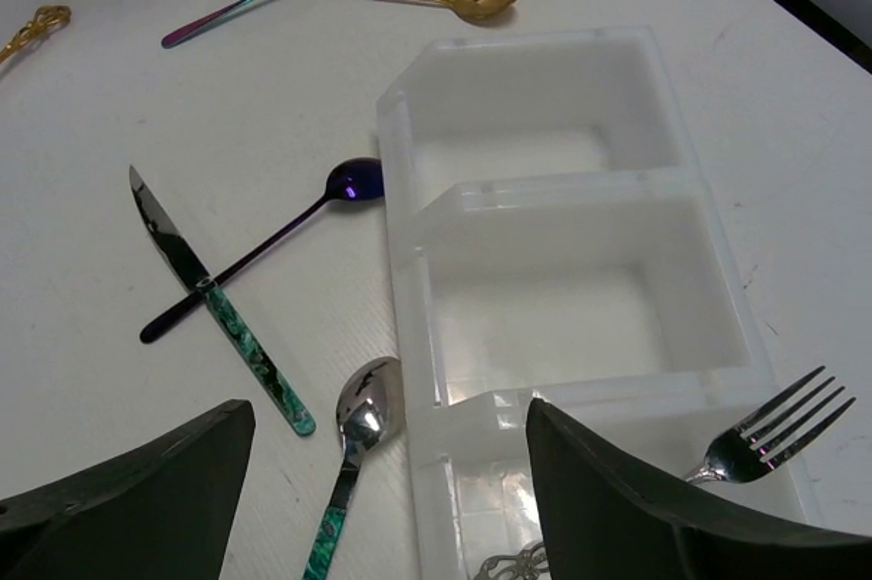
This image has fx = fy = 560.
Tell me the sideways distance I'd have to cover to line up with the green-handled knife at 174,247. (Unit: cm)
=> 15.8 cm left
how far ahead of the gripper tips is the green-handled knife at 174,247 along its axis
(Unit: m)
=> Roughly 0.215 m
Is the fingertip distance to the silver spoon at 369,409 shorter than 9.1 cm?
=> No
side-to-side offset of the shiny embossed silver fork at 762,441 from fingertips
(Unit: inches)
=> 6.7 in right
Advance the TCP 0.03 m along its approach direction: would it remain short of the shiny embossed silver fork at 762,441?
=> Yes
